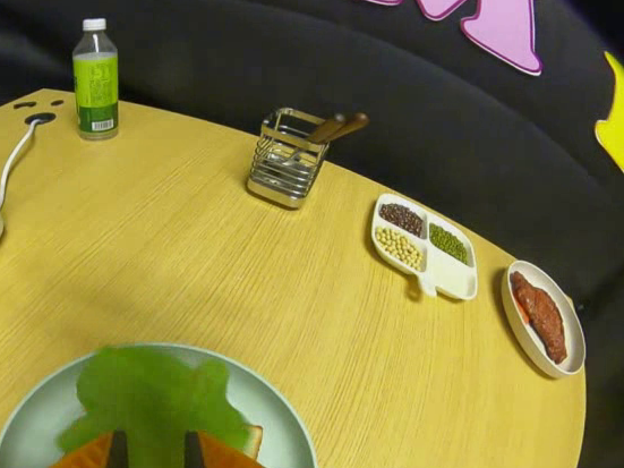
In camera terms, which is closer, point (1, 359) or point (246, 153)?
point (1, 359)

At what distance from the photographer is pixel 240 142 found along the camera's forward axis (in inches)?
23.05

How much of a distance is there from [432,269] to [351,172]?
0.787ft

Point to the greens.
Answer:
[153, 394]

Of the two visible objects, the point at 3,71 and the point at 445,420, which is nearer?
the point at 445,420

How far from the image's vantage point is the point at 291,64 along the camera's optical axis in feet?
1.852

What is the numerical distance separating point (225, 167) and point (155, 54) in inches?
12.69

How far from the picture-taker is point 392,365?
0.325 m

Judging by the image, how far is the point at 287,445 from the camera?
210 mm

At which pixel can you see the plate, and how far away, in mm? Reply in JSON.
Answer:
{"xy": [28, 423], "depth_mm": 143}

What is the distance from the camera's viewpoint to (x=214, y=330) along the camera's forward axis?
290 mm

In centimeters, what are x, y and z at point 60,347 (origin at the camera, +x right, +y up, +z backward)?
(-18.8, -9.9, -22.3)

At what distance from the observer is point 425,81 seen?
540 mm

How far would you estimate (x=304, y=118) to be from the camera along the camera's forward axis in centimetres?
46.5

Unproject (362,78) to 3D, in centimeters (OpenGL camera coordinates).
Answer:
(10.8, 28.6, -56.1)

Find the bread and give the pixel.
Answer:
(254, 440)

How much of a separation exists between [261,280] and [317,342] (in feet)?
0.290

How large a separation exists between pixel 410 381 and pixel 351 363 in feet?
0.215

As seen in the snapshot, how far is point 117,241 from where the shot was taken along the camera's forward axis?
1.092 feet

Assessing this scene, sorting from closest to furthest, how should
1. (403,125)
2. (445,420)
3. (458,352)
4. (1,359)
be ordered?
(1,359)
(445,420)
(458,352)
(403,125)

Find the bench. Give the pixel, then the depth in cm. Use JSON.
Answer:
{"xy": [153, 241], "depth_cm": 34.9}
